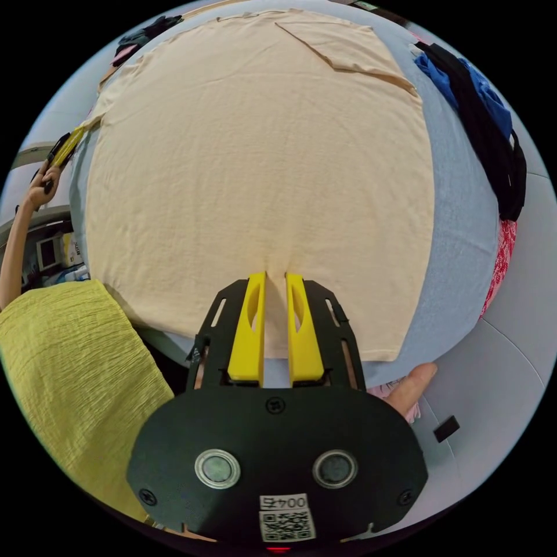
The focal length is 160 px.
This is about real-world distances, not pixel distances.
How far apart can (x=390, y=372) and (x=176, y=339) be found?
39.3 centimetres

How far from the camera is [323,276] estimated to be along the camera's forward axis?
0.18 metres

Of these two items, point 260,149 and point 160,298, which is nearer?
point 260,149

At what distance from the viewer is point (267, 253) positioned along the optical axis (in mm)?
175

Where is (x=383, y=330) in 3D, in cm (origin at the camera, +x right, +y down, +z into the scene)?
(14.9, 6.9, 19.8)

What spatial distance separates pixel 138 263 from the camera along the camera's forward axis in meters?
0.19

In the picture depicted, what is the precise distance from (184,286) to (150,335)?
15.5cm

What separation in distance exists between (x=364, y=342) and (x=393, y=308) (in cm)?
6.3

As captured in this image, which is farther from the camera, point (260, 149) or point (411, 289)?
point (411, 289)

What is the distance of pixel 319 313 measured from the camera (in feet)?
0.28

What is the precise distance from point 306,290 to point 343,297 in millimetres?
106

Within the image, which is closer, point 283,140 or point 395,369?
point 283,140

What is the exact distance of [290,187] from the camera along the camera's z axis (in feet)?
0.50

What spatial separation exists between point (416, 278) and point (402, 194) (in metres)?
0.11

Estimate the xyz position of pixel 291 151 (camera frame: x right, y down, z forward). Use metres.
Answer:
(0.012, -0.138, 0.138)

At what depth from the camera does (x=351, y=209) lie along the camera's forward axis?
155 millimetres

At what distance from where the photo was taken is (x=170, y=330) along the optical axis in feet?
0.70

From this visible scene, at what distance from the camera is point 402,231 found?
0.15m

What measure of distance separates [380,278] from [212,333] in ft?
0.62

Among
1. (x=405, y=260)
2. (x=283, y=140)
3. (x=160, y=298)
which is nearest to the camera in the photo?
(x=283, y=140)

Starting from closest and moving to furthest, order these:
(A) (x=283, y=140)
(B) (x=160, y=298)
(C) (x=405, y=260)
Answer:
1. (A) (x=283, y=140)
2. (C) (x=405, y=260)
3. (B) (x=160, y=298)

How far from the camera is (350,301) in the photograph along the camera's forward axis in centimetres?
18.8

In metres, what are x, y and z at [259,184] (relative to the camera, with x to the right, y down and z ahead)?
(-0.021, -0.103, 0.152)
